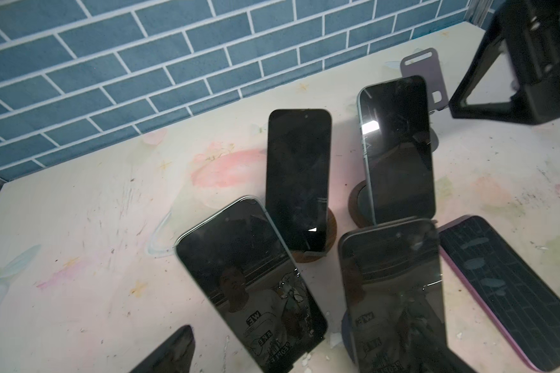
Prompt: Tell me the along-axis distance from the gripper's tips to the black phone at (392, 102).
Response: approximately 0.185 meters

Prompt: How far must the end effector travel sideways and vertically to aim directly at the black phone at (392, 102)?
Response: 0.102 meters to the right and 0.080 meters up

